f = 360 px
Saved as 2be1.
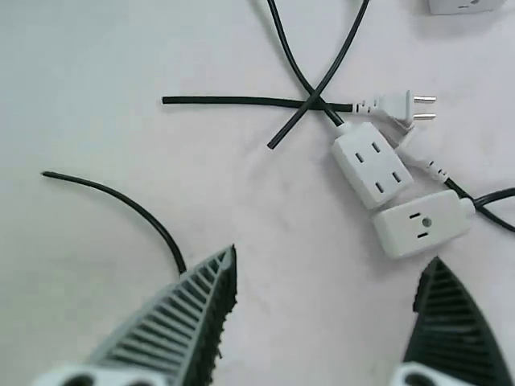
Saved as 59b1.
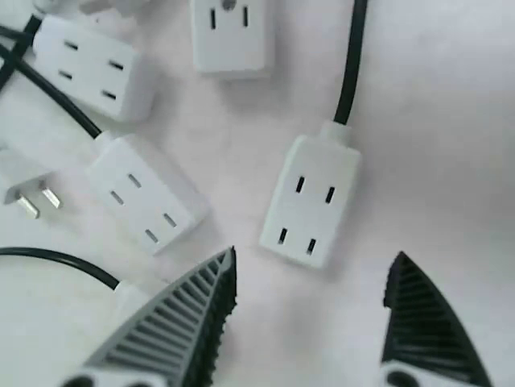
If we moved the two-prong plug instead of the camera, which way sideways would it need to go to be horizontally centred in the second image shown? right
